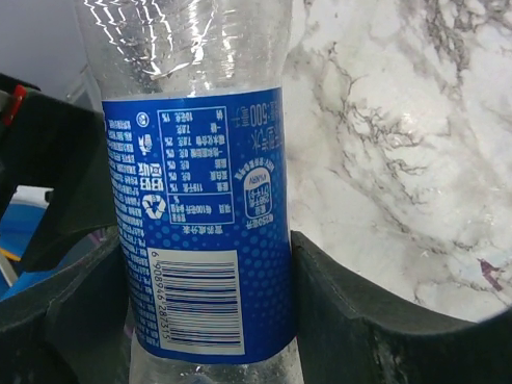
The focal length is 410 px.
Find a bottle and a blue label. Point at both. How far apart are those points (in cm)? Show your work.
Bottle: at (185, 11), depth ≈ 10.4 cm
Blue label: at (198, 162), depth ≈ 10.2 cm
Difference in the image plane ≈ 3.9 cm
Depth difference = 10.4 - 10.2 = 0.2 cm
Total distance = √(difference in the image plane² + depth difference²) = √(3.9² + 0.2²) = 3.9 cm
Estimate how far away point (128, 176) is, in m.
0.109
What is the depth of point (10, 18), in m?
0.566
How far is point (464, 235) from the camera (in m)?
0.347
